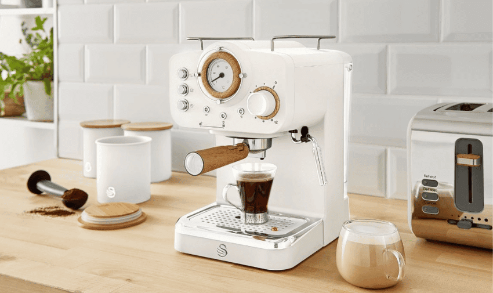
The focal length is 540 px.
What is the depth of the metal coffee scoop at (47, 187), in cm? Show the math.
Edge pixels: (28, 178), (86, 201)
Physical size ≈ 14.2 cm
Size in pixels = √((86 − 28)² + (201 − 178)²) = 62 px
Distance = focal length × physical size ÷ size in pixels = 540 × 14.2 ÷ 62 = 123.7 cm
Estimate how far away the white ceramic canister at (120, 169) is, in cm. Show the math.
Edge pixels: (123, 136), (123, 202)
Physical size ≈ 14.5 cm
Size in pixels = 202 − 136 = 66 px
Distance = focal length × physical size ÷ size in pixels = 540 × 14.5 ÷ 66 = 118.6 cm
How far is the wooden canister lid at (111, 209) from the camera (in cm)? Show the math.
Edge pixels: (82, 212), (139, 208)
Physical size ≈ 11.2 cm
Size in pixels = √((139 − 82)² + (212 − 208)²) = 57 px
Distance = focal length × physical size ÷ size in pixels = 540 × 11.2 ÷ 57 = 106.1 cm
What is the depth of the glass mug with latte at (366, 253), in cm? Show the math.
Edge pixels: (335, 253), (405, 253)
Physical size ≈ 9.7 cm
Size in pixels = 405 − 335 = 70 px
Distance = focal length × physical size ÷ size in pixels = 540 × 9.7 ÷ 70 = 74.8 cm
